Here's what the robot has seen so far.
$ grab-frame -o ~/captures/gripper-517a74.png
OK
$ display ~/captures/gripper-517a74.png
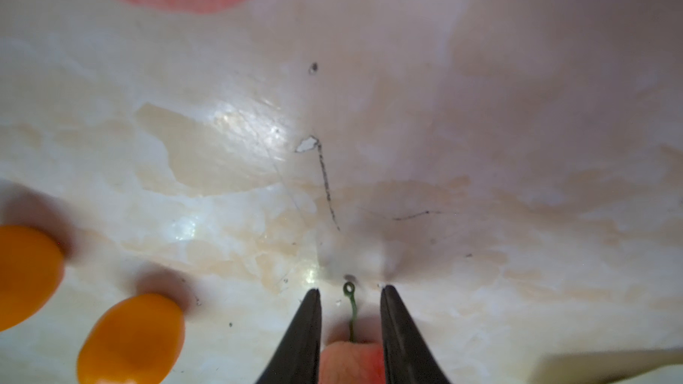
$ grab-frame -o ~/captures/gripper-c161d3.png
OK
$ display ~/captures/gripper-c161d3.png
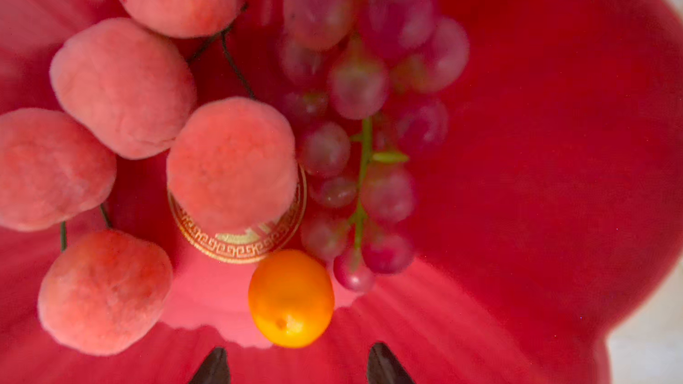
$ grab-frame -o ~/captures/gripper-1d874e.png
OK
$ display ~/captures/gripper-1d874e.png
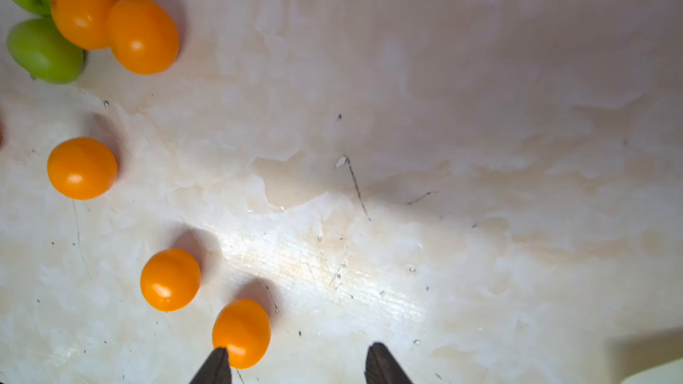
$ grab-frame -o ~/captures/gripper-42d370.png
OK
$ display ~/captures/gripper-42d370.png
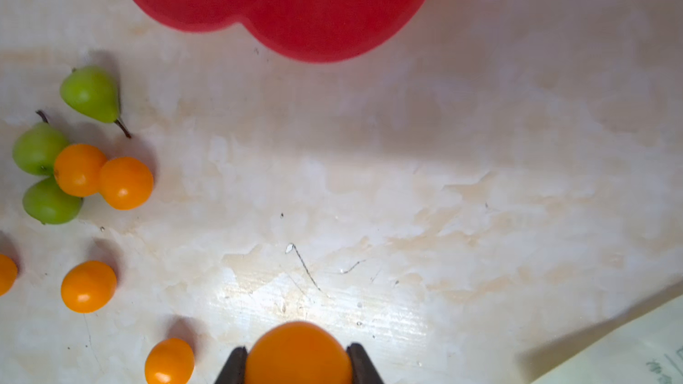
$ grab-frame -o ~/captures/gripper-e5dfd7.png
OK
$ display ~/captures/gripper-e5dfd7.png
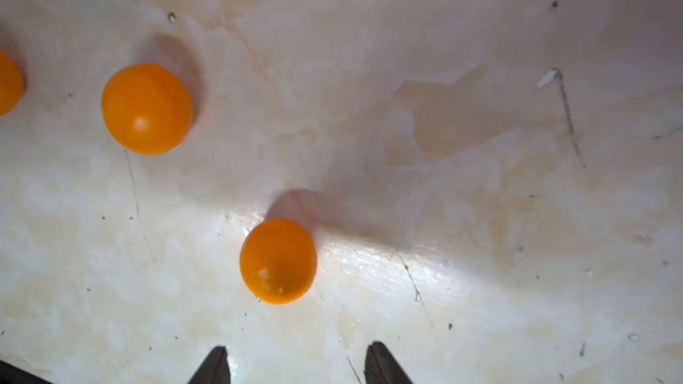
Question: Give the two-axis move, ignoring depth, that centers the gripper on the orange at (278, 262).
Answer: 0.7 centimetres to the left, then 1.0 centimetres up.

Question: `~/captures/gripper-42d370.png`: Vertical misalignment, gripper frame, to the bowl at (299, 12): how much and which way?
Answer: 9.1 centimetres up.

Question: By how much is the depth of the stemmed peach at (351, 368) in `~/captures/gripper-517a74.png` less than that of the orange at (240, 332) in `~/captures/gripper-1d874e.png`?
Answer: 6.0 centimetres.

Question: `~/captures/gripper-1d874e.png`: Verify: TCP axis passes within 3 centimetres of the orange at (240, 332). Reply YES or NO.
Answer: NO.

